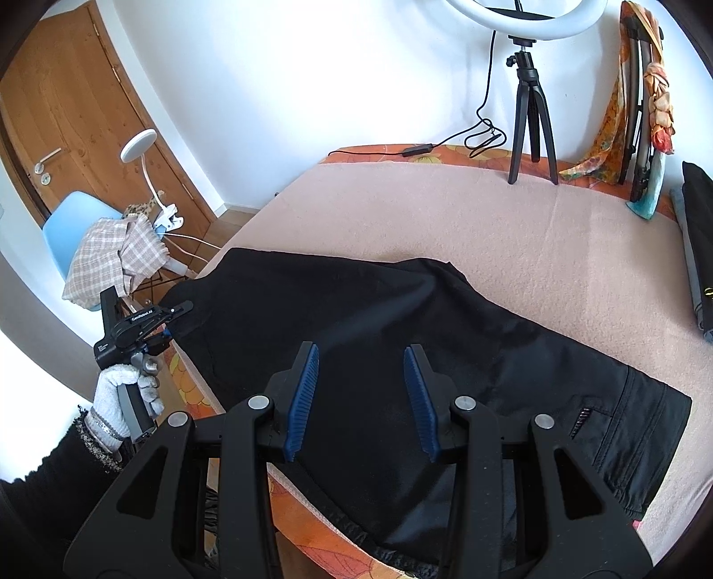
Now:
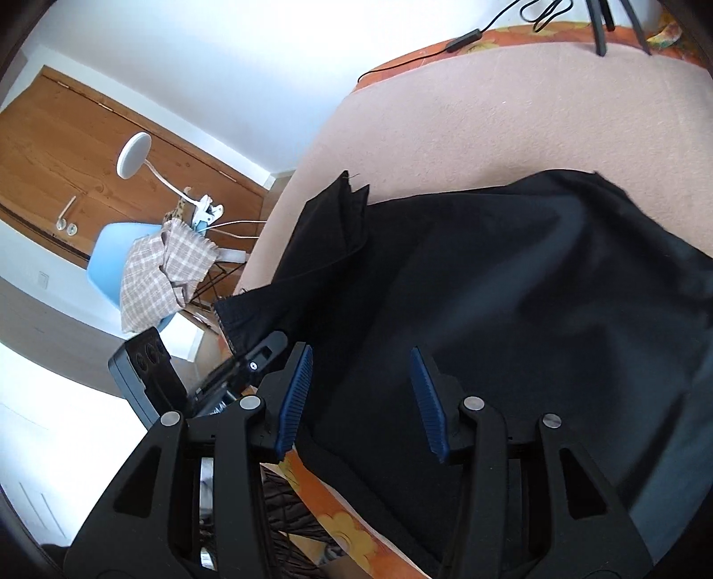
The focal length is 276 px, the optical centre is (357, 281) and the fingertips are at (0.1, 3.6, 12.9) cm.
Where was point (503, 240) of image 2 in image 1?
[379, 292]
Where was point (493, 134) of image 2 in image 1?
[403, 230]
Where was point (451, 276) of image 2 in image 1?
[346, 308]
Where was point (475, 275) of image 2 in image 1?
[360, 310]
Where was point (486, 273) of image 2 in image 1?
[367, 309]
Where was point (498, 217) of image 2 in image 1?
[383, 280]
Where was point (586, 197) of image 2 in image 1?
[437, 276]
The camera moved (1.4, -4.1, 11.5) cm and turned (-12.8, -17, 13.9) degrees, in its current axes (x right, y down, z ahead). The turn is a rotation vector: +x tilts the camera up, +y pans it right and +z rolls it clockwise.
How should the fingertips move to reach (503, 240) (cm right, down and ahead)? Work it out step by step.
In image 1: (379, 292)
Lens distortion: too large to triangulate
Depth ≈ 14.9 cm
Right of the camera ≈ 8.8 cm
Down from the camera ≈ -2.5 cm
From the fingertips = (right, down, depth) - fingertips = (8.8, -2.5, 14.9) - (0.1, 3.6, 12.9) = (8.7, -6.1, 2.0) cm
Between the fingers? no
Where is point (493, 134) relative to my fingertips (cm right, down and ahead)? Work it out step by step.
In image 1: (403, 230)
Lens distortion: too large to triangulate
Depth ≈ 19.5 cm
Right of the camera ≈ 11.9 cm
Down from the camera ≈ -12.9 cm
From the fingertips = (right, down, depth) - fingertips = (11.9, -12.9, 19.5) - (0.1, 3.6, 12.9) = (11.8, -16.5, 6.6) cm
Between the fingers? no
